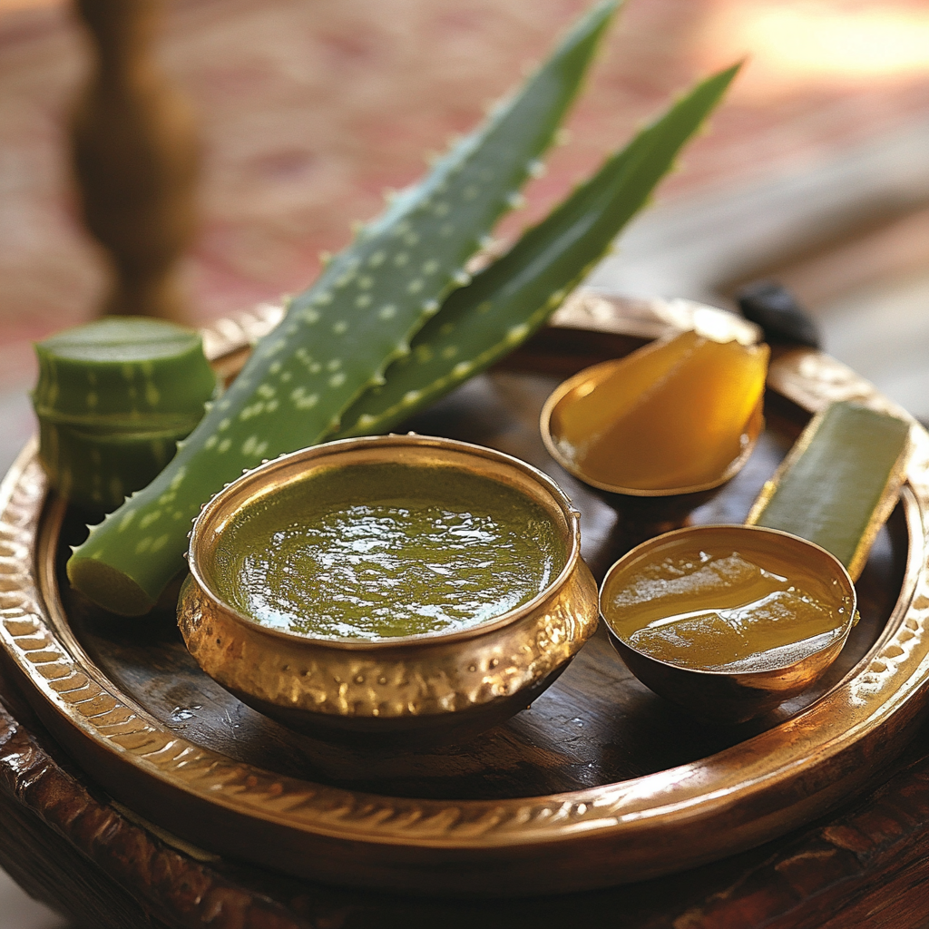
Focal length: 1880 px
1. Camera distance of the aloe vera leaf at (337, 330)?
61.8 centimeters
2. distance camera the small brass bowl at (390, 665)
46.9 centimeters
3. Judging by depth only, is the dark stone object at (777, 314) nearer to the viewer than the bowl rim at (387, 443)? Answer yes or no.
no
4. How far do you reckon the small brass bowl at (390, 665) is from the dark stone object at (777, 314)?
27.9 centimeters
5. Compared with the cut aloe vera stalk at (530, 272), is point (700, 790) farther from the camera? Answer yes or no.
no
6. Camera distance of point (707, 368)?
59.0 centimeters
